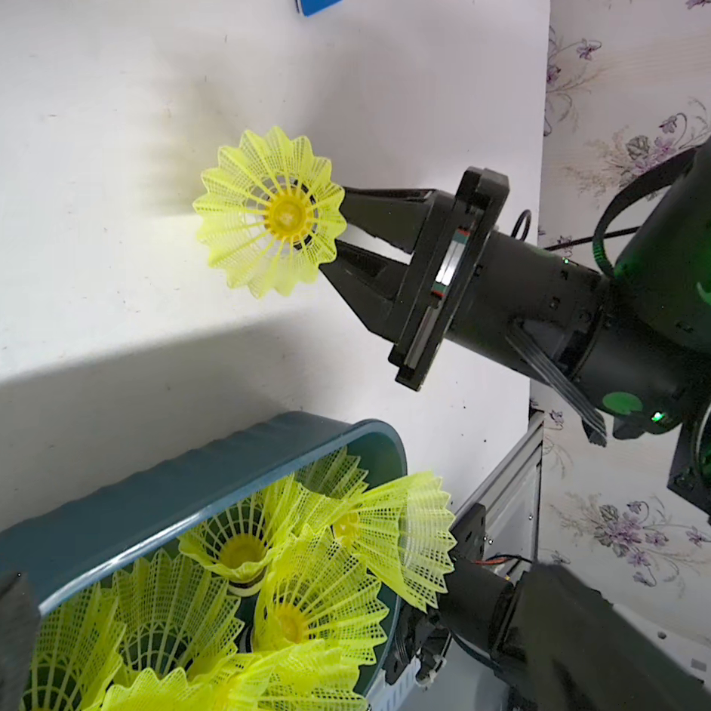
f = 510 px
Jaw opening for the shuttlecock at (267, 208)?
About 6.2 centimetres, judging by the image.
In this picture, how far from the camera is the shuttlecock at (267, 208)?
Roughly 22.2 centimetres from the viewpoint.
